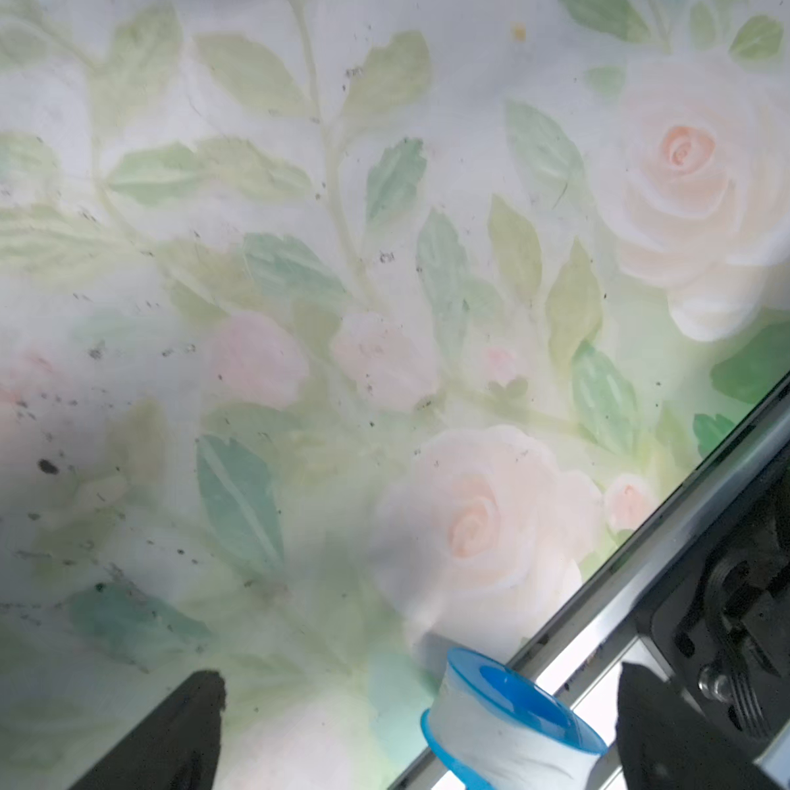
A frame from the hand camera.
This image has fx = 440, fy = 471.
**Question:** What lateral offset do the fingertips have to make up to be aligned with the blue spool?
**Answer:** right: 46 millimeters

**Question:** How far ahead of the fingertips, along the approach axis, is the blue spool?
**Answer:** 16 millimeters

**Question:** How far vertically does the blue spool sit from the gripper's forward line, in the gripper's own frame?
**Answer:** down: 50 millimeters

